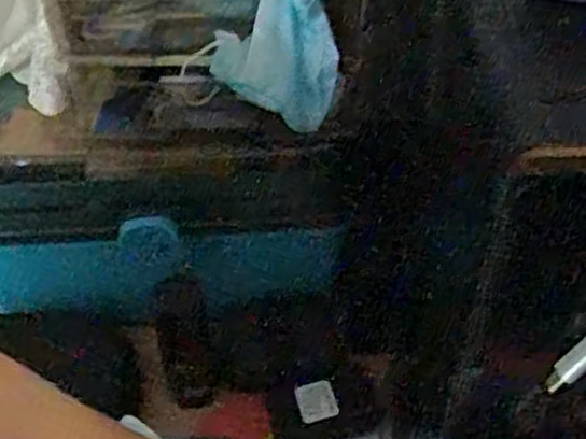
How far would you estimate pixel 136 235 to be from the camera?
658mm

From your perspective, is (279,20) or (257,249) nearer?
(279,20)

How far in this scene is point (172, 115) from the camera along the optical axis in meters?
0.598

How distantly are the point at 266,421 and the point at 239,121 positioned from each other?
0.823 feet

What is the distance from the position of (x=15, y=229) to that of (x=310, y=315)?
24.9 cm

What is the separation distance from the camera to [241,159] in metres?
0.619

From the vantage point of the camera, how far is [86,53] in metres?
0.576

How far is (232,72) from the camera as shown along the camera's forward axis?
563 millimetres

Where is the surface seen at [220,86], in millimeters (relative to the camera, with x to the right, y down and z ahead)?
(-50, -91, 566)

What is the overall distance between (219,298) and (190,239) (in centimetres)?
5.6

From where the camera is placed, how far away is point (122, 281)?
0.671 meters

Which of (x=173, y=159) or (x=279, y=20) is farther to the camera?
(x=173, y=159)

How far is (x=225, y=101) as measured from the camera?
0.577 meters

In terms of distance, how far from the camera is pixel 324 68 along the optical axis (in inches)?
20.96

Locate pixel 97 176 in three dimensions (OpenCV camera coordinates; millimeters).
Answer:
(-153, -33, 640)

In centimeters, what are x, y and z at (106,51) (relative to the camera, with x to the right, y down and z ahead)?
(-13.0, -11.7, 57.4)

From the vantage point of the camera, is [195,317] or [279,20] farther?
[195,317]

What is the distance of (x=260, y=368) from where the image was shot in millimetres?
676

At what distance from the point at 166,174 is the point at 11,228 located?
13.9 cm

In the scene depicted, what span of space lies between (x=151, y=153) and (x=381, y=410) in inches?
10.67

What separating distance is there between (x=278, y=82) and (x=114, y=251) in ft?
0.694
